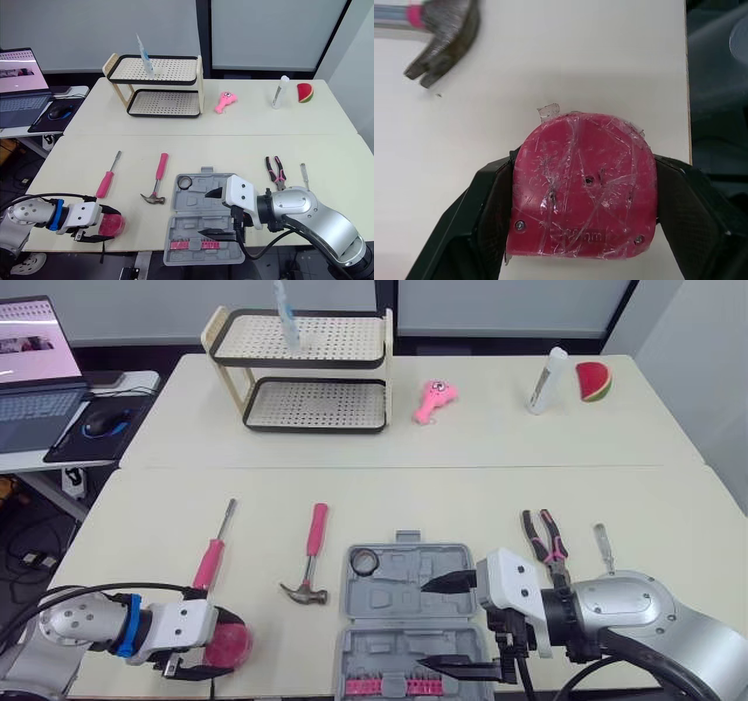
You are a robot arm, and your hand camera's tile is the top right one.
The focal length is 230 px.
Q: depth of the spot at <601, 125>
Measure in centimetres. Round it.
A: Close to 9 centimeters.
Q: hey which is further back, the spot at <443, 89> or the pink tape measure at <581, 181>
A: The spot at <443, 89> is further.
Q: Estimate how far from the lens the spot at <442, 220> is. Measure in centimetres. Round it.
A: Estimated at 6 centimeters.
Q: What's the camera's distance to the spot at <576, 168>? Measure in centimetres. Round it.
A: The camera is 9 centimeters from the spot at <576, 168>.
Q: What's the z-distance of the spot at <688, 184> from the camera? Measure in centimetres. Round it.
A: 7 centimeters from the camera.
Q: What's the distance from my viewpoint to the spot at <650, 218>? Measure in centimetres. Round it.
A: 8 centimeters from the camera.
Q: please estimate depth for the spot at <416, 262>
Measure in centimetres. Round it.
A: It's roughly 6 centimeters from the lens.
Q: If I drew a straight line from the pink tape measure at <581, 181> to the spot at <416, 262>, how long would it be? Measure in centimetres. Round it.
A: Somewhere around 5 centimeters.
